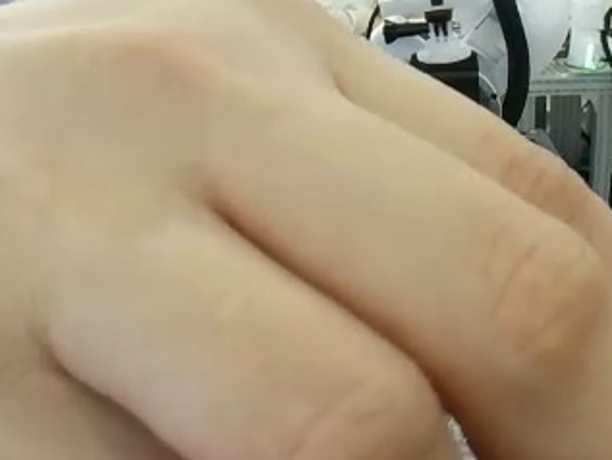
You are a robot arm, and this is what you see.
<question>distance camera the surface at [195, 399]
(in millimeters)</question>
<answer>The surface at [195, 399] sits about 64 millimeters away.</answer>
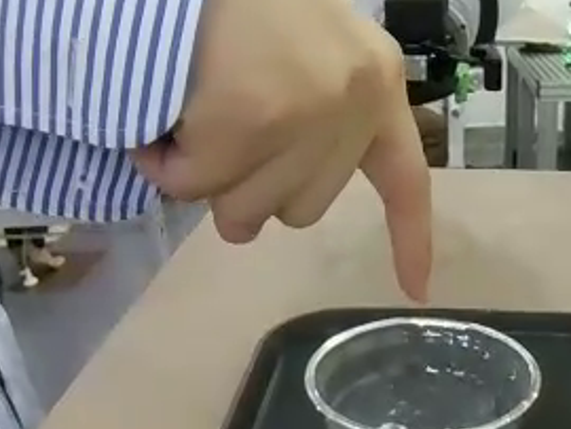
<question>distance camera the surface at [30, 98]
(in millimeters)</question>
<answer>The surface at [30, 98] sits about 180 millimeters away.</answer>
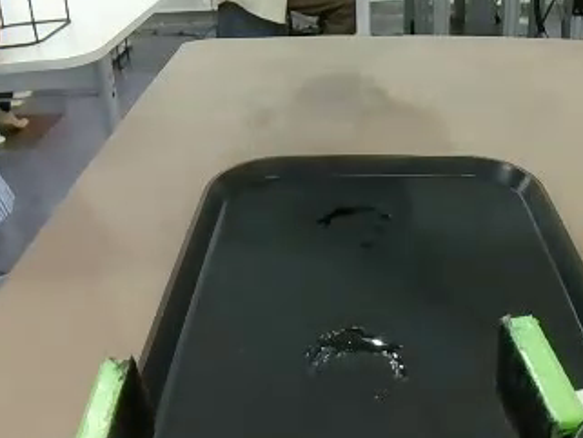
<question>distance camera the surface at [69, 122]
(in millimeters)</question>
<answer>The surface at [69, 122] sits about 2923 millimeters away.</answer>
